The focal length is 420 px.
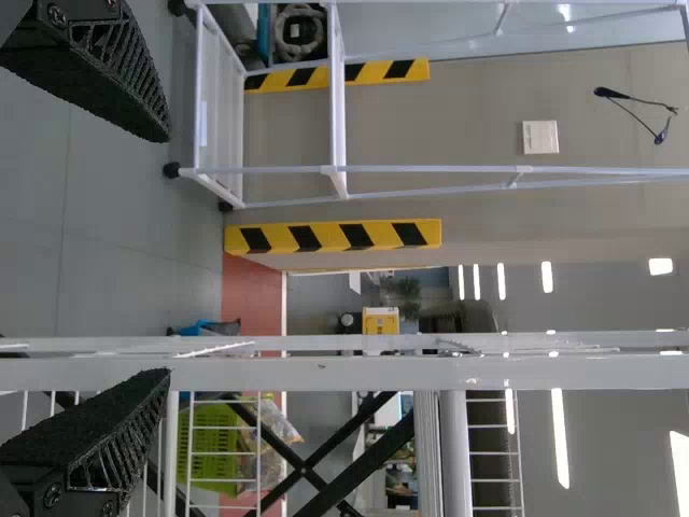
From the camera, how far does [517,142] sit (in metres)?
1.490

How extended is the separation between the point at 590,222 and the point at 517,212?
0.790 feet

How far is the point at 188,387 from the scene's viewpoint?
0.723 ft

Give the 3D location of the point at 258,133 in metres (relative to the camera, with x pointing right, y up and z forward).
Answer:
(-0.331, 0.473, 1.647)

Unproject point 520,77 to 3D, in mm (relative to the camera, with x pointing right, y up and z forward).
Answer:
(648, 651, 1540)

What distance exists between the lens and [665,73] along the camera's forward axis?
1.463 m

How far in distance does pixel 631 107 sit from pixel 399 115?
802 millimetres

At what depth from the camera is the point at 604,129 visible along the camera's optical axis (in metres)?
1.463

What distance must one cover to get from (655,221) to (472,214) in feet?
1.955

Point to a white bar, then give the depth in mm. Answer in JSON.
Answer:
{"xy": [323, 375], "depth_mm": 219}

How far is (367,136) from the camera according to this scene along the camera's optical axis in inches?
62.17

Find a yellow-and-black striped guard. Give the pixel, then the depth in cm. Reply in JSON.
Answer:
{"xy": [334, 238], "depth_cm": 154.3}

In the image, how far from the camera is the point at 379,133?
157.5cm

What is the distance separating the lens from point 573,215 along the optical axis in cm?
142.9

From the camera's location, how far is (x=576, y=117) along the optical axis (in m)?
1.482

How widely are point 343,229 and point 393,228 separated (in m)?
0.179
